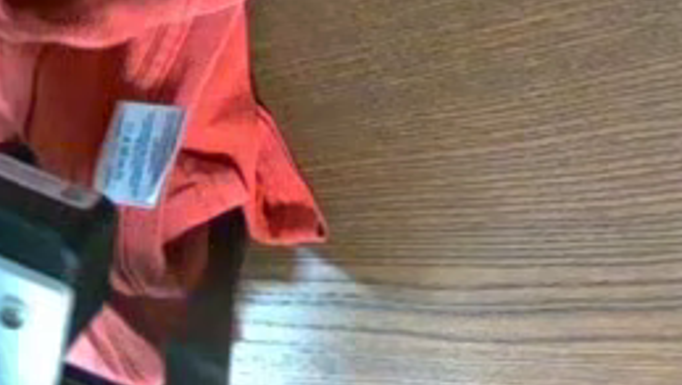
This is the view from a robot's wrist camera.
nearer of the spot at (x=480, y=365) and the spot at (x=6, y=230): The spot at (x=6, y=230).
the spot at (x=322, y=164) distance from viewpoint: 30.6 cm.
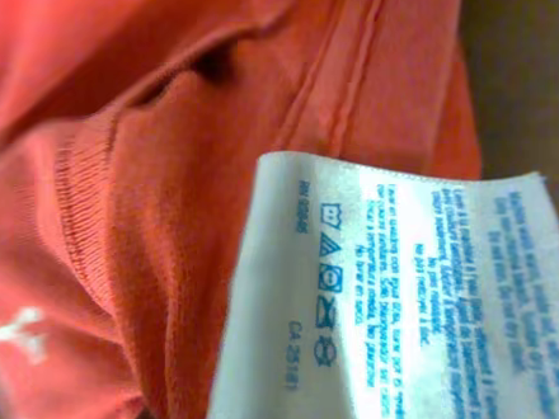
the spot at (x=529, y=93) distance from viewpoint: 10.4 cm.
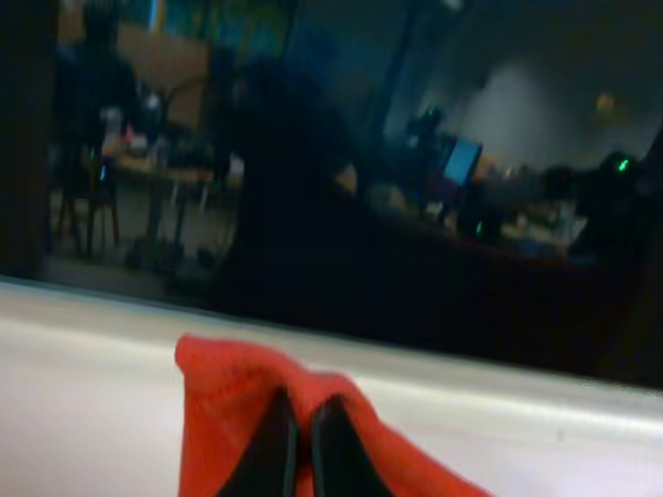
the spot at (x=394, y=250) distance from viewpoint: 36.9 cm.
